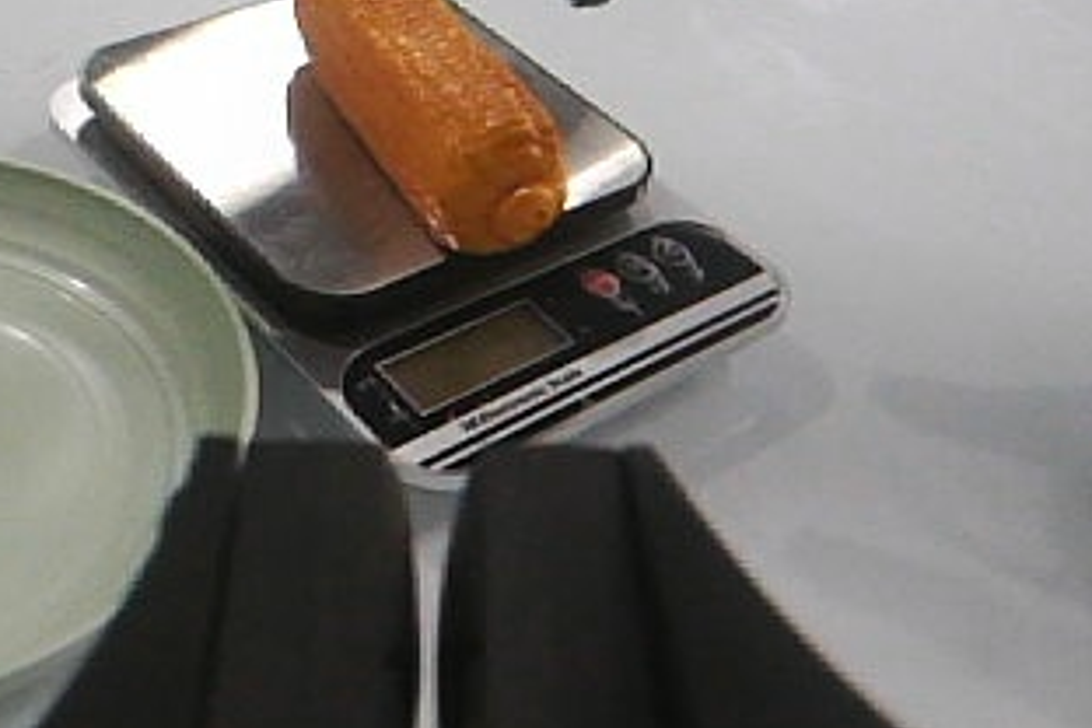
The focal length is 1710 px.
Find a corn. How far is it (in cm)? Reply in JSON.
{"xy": [425, 92], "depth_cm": 47.3}
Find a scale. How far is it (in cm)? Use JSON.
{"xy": [449, 355], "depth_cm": 46.2}
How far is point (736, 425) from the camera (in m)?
0.489
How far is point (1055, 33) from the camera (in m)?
0.702
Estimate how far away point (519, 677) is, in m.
0.088
